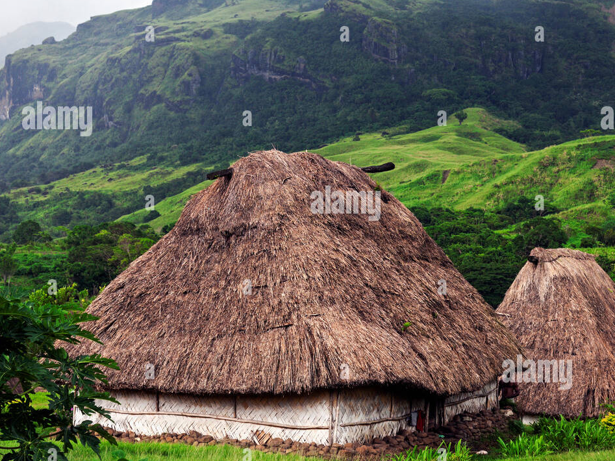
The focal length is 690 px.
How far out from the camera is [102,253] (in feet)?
198

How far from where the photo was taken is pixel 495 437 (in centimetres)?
1435

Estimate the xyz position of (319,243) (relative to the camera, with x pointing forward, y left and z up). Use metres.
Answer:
(13.13, -0.22, -0.25)

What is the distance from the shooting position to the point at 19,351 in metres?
6.70

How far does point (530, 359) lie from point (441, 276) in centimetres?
558

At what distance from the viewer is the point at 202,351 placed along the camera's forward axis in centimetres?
1191

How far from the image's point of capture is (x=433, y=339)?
42.6 feet

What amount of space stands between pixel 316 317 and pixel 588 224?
6135 cm

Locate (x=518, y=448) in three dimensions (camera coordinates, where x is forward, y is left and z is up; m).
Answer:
(12.33, -3.84, -3.98)

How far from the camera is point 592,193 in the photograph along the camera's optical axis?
243 ft

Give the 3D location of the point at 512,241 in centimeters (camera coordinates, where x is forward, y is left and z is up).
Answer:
(6245, -1888, -105)

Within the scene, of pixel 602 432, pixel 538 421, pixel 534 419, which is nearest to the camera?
pixel 602 432

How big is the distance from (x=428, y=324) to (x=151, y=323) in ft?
17.2

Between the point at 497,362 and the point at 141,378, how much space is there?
738cm

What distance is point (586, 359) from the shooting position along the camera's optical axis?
61.7ft

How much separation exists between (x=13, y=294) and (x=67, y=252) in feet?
223

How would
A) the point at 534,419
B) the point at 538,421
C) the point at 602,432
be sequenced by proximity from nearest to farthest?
the point at 602,432
the point at 538,421
the point at 534,419

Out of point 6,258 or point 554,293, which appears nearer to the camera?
point 554,293

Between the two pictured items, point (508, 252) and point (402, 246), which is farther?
point (508, 252)

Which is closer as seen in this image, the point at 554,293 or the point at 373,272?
the point at 373,272

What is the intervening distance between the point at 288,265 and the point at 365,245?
2.55 m

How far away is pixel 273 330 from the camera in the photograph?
11596 millimetres

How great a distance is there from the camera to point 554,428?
13.4 meters
